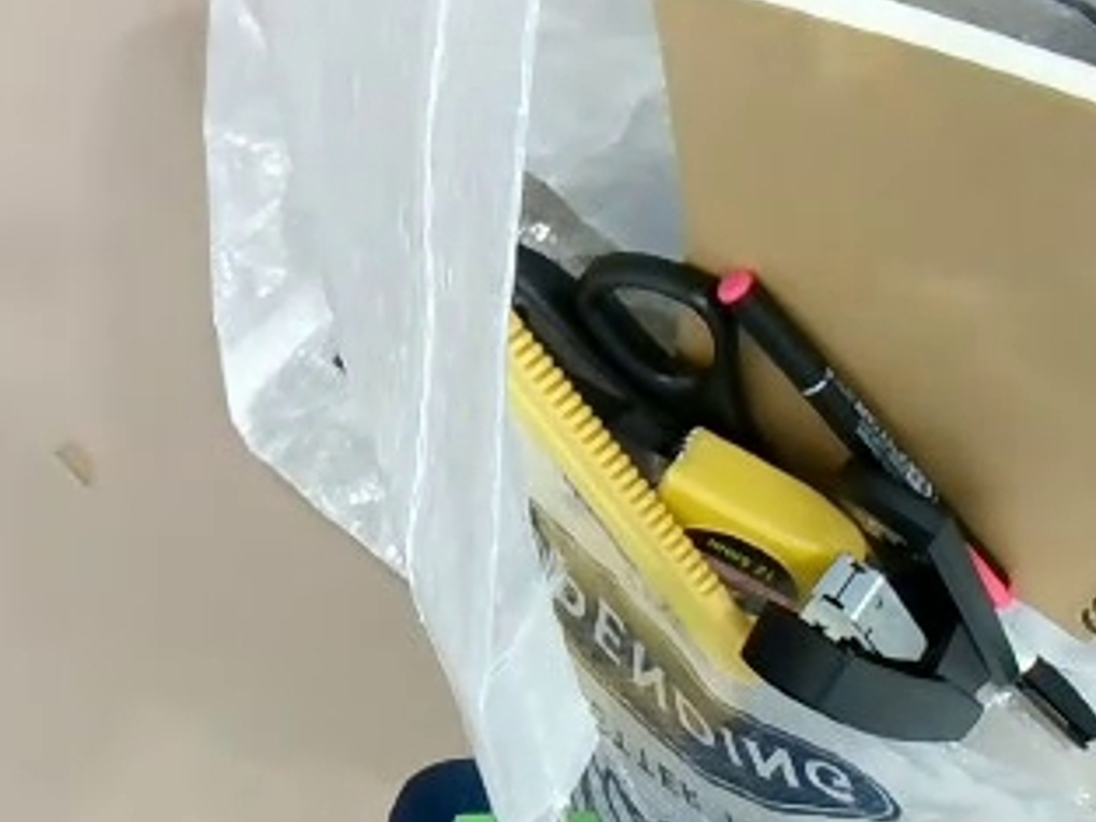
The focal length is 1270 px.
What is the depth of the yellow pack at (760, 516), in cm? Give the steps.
Physical size: about 2.3 cm
Edge pixels: (728, 562), (790, 477)
Apparent size = sqrt((790 - 728)^2 + (562 - 477)^2) = 105 px
Depth = focal length * physical size / apparent size = 1270 * 2.3 / 105 = 27.8 cm
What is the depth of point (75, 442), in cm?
32.7
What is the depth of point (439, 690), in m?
0.373
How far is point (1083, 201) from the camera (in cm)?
18.3
